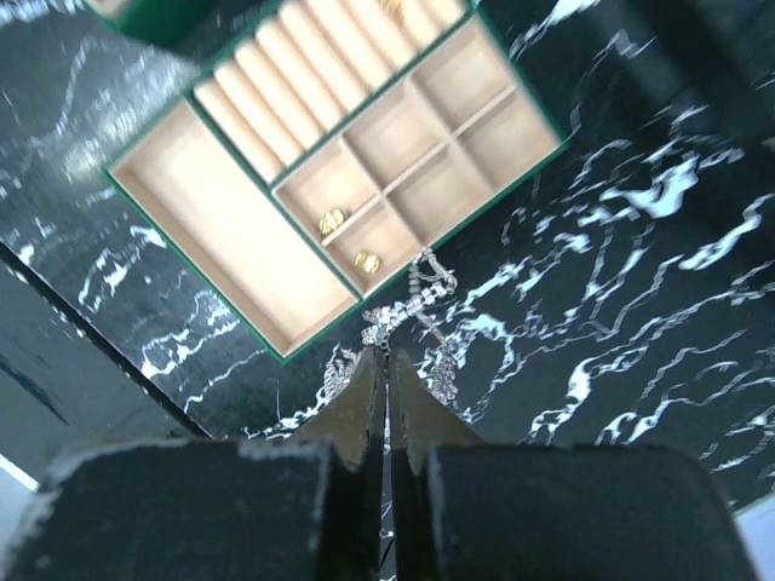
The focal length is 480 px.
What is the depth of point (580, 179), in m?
0.292
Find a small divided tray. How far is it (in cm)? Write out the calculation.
Pixel: (218, 218)
Opposite edges: (188, 257), (484, 27)
Span in the image = sqrt((484 - 188)**2 + (257 - 27)**2) = 375 px
True span ~ 21.3 cm
Depth = focal length * true span / span in the image = 480 * 21.3 / 375 = 27.3 cm
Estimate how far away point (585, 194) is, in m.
0.295
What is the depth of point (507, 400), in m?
0.339
